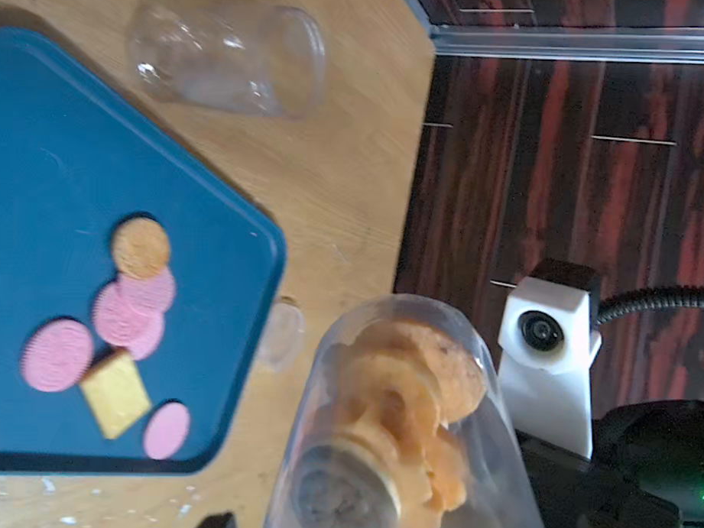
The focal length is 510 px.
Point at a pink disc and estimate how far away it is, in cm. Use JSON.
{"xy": [61, 345], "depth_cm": 32.9}
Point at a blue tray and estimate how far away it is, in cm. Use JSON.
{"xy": [30, 160], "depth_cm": 29.9}
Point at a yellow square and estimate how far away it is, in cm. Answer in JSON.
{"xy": [112, 387], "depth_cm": 36.2}
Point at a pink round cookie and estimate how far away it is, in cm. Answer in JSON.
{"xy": [132, 329], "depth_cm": 36.9}
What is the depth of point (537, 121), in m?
0.791
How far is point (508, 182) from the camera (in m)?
0.795
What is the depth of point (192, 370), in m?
0.444
